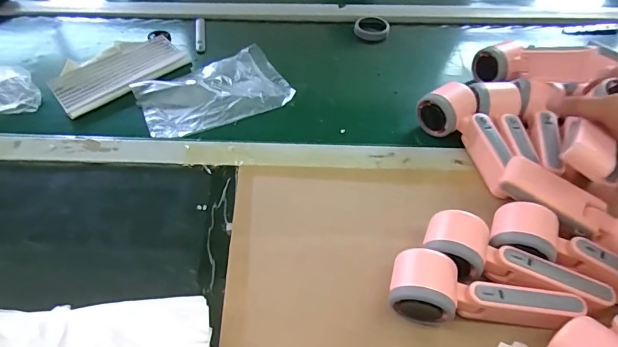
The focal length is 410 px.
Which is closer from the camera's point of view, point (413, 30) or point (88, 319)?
point (88, 319)

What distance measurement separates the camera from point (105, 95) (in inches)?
22.98

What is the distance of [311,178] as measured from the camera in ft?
1.663

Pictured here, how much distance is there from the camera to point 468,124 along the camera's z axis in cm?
53.0

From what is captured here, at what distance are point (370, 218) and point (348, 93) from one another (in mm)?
222

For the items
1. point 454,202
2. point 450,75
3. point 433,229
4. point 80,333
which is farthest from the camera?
point 450,75

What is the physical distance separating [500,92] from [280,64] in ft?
1.012

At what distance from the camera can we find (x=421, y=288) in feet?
1.243

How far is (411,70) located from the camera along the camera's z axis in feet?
2.164

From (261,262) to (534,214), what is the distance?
0.284 meters

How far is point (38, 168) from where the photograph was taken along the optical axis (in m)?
0.480

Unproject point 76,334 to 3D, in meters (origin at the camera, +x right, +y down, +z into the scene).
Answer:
(-0.194, 0.134, 0.319)

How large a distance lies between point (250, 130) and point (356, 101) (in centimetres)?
16.1

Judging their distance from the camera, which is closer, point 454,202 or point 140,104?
point 454,202

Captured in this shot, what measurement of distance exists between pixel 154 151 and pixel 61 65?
0.253 meters

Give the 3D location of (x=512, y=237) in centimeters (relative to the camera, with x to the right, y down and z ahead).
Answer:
(19.9, 6.4, 42.1)

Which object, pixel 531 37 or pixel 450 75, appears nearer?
pixel 450 75

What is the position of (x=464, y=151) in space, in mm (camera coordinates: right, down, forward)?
(198, -28, 545)

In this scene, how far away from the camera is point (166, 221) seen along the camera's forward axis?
0.458 m

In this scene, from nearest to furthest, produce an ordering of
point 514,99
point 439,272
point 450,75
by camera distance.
point 439,272 < point 514,99 < point 450,75

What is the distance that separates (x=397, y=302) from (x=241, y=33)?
1.660ft

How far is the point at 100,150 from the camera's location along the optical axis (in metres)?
0.517

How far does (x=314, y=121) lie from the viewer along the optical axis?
0.577 meters
